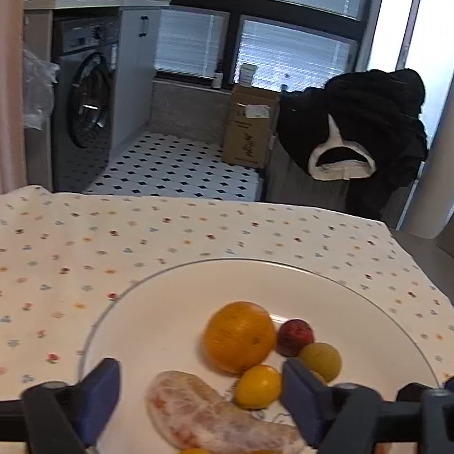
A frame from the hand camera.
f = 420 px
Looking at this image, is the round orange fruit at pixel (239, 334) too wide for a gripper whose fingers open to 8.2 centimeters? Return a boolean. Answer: False
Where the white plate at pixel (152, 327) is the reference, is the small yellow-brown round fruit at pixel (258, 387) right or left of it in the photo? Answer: Right
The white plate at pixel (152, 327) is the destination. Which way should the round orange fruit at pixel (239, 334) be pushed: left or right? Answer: Left
